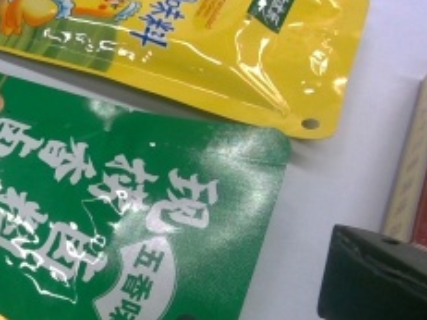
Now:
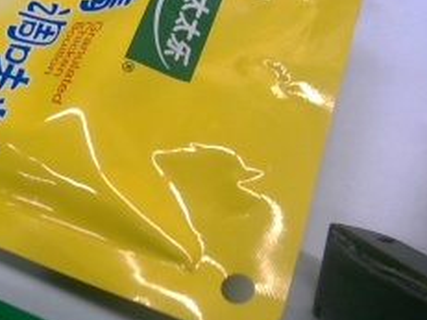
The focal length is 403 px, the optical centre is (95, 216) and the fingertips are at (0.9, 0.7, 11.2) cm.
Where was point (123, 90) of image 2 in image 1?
[246, 29]
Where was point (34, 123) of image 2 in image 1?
[194, 36]
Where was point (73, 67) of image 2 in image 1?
[215, 13]
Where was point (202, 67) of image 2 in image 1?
[285, 28]
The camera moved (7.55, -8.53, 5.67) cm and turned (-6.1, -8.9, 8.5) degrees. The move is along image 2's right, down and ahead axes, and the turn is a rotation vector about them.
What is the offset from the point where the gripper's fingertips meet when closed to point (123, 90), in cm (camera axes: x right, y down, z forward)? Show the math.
In image 1: (246, 29)
Lens distortion: small
Corrected for the turn = (246, 29) rotated by (6.1, 8.9, -8.5) degrees = (297, -71)
Disparity in x = 297 − 123 = 174 px
Pixels from centre = 297 − 95 = 202 px
Depth = (focal length × move right − pixels from centre × move ahead) ÷ disparity = (403 × 7.55 − 202 × 5.67) ÷ 174 = (3042.65 − 1145.34) ÷ 174 = 1897.31 ÷ 174 = 10.9 cm
Right of the camera = (x − centre x) × depth ÷ focal length = (123 − 95) × 10.9 ÷ 403 = 0.8 cm
Down from the camera = (y − centre y) × depth ÷ focal length = (90 − 216) × 10.9 ÷ 403 = -3.4 cm
Offset = (right, down, depth) − fingertips = (0.8, -3.4, 10.9) − (0.9, 0.7, 11.2) = (-0.1, -4.1, -0.3) cm
Is that point where the fingertips would close? no
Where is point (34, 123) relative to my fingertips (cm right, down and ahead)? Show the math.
In image 1: (194, 36)
Lens distortion: small
Corrected for the turn = (194, 36) rotated by (6.1, 8.9, -8.5) degrees = (237, -48)
Disparity in x = 237 − 34 = 203 px
Pixels from centre = 237 − 95 = 142 px
Depth = (focal length × move right − pixels from centre × move ahead) ÷ disparity = (403 × 7.55 − 142 × 5.67) ÷ 203 = (3042.65 − 805.14) ÷ 203 = 2237.51 ÷ 203 = 11.0 cm
Right of the camera = (x − centre x) × depth ÷ focal length = (34 − 95) × 11.0 ÷ 403 = -1.7 cm
Down from the camera = (y − centre y) × depth ÷ focal length = (123 − 216) × 11.0 ÷ 403 = -2.5 cm
Offset = (right, down, depth) − fingertips = (-1.7, -2.5, 11.0) − (0.9, 0.7, 11.2) = (-2.6, -3.2, -0.2) cm
Is that point where the fingertips would close? no
